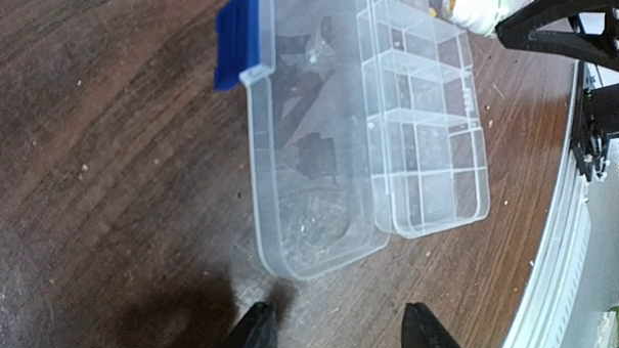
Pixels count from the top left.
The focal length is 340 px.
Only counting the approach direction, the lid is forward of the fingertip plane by 5.9 cm.
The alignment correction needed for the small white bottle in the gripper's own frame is 6.7 cm to the right and 8.5 cm up.
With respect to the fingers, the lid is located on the right.
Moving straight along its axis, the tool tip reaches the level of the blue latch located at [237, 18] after 2.5 cm.
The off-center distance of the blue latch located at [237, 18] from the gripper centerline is 2.7 cm to the left.
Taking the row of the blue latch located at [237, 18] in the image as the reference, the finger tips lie below it.
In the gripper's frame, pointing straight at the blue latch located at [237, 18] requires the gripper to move up.
